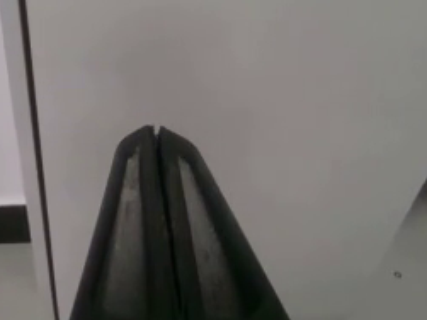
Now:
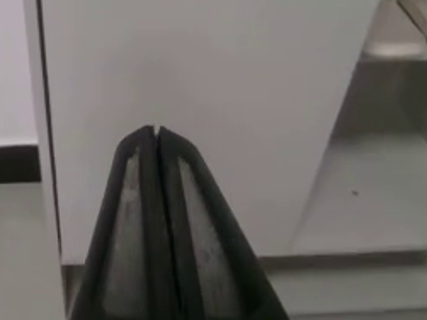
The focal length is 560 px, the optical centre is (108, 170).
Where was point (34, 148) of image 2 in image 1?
[24, 207]
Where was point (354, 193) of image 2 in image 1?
[396, 275]
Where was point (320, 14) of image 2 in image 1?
[389, 116]
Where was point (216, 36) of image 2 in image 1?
[254, 142]
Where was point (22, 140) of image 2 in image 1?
[11, 200]
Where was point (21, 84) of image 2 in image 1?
[12, 143]
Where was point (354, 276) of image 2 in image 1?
out of view
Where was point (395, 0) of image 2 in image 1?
out of view
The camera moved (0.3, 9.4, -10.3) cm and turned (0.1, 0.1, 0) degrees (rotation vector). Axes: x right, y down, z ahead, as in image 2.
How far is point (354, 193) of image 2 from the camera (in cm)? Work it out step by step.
Same point in image 1: (396, 275)
Lens distortion: small
With the camera's turn undone = (396, 275) rotated by (-0.1, -0.1, 0) degrees = (395, 276)
Shift in y = 276 - 193 = 83 px
Pixels from centre = 276 - 170 = 106 px
Depth = (focal length * move down - pixels from centre * move ahead) / shift = (560 * 9.4 - 106 * (-10.3)) / 83 = (5264 - (-1091.8)) / 83 = 6355.8 / 83 = 76.6 cm
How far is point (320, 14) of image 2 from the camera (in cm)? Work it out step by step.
Same point in image 1: (389, 116)
Lens distortion: small
With the camera's turn undone = (389, 116) rotated by (-0.1, -0.1, 0) degrees = (388, 117)
Shift in y = 117 - 14 = 103 px
Pixels from centre = 117 - 170 = -53 px
Depth = (focal length * move down - pixels from centre * move ahead) / shift = (560 * 9.4 - (-53) * (-10.3)) / 103 = (5264 - 545.9) / 103 = 4718.1 / 103 = 45.8 cm
